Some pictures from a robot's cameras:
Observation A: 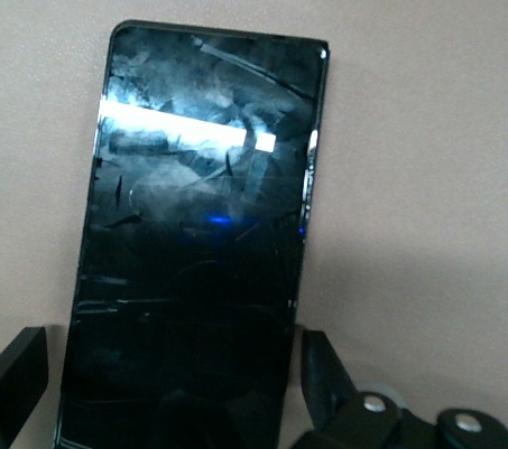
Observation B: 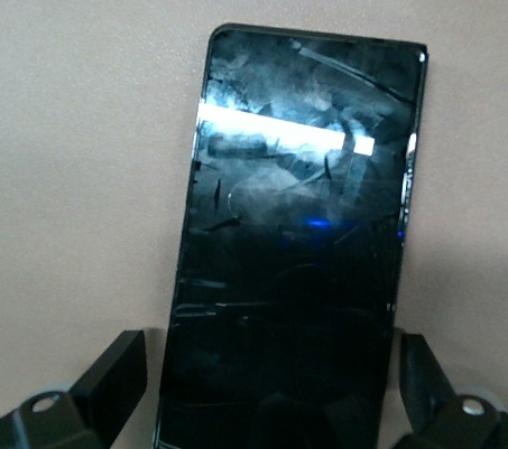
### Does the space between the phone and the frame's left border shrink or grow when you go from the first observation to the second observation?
Grow

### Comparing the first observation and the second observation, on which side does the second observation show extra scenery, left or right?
Left

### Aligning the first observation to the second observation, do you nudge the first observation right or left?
Right

